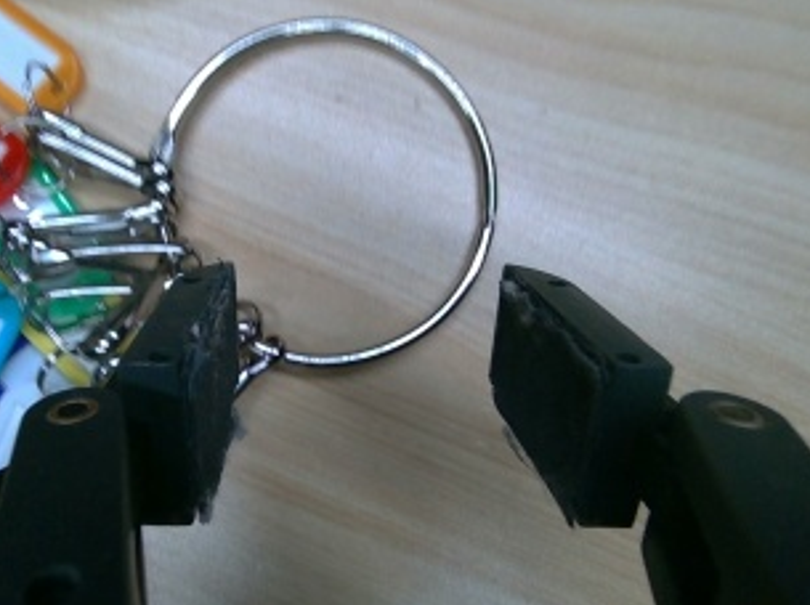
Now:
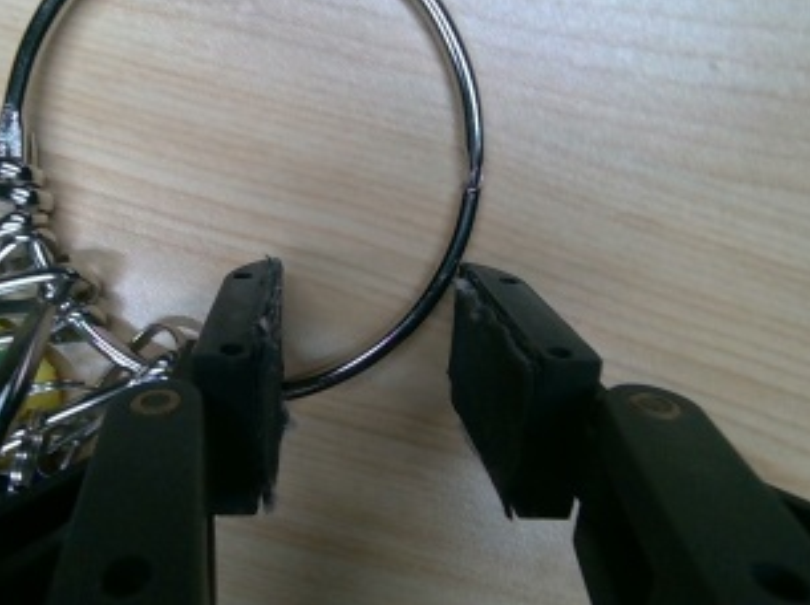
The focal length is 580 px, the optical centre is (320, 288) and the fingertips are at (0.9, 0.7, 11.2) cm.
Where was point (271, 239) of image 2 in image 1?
[334, 255]
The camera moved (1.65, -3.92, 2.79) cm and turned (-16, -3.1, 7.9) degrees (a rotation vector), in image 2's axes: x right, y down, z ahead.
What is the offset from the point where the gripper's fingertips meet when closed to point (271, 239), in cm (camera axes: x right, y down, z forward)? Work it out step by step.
Same point in image 1: (334, 255)
Lens distortion: small
Corrected for the turn = (334, 255) rotated by (16, 3.1, -7.9) degrees = (351, 82)
Disparity in y = 82 − 239 = -157 px
Pixels from centre = 82 − 288 = -206 px
Depth = (focal length × move down − pixels from centre × move ahead) ÷ disparity = (580 × (-3.92) − (-206) × 2.79) ÷ (-157) = (-2273.6 − (-574.74)) ÷ (-157) = -1698.86 ÷ (-157) = 10.8 cm
Right of the camera = (x − centre x) × depth ÷ focal length = (271 − 320) × 10.8 ÷ 580 = -0.9 cm
Down from the camera = (y − centre y) × depth ÷ focal length = (239 − 288) × 10.8 ÷ 580 = -0.9 cm
Offset = (right, down, depth) − fingertips = (-0.9, -0.9, 10.8) − (0.9, 0.7, 11.2) = (-1.8, -1.6, -0.4) cm
Would closing now pinch that exact spot? maybe
